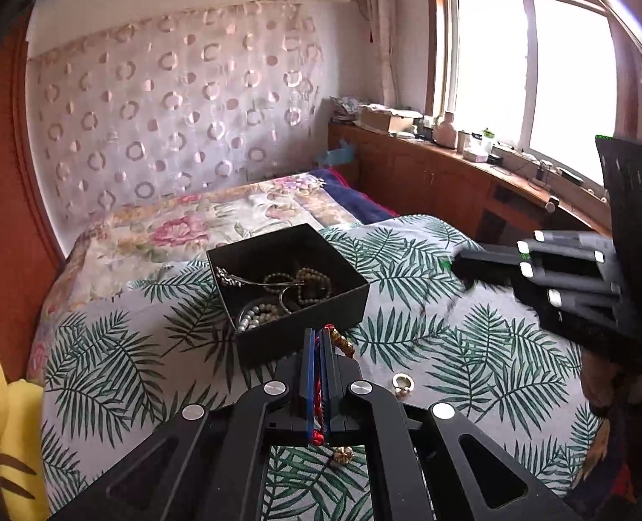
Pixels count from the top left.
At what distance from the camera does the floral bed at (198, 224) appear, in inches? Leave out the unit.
40.5
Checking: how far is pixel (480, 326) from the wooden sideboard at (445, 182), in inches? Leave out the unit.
50.7
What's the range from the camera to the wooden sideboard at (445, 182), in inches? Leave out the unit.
52.0
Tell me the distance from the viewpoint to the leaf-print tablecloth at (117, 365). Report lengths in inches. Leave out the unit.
7.9
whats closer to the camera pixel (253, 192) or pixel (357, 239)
pixel (357, 239)
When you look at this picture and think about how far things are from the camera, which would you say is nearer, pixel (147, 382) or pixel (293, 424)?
pixel (293, 424)
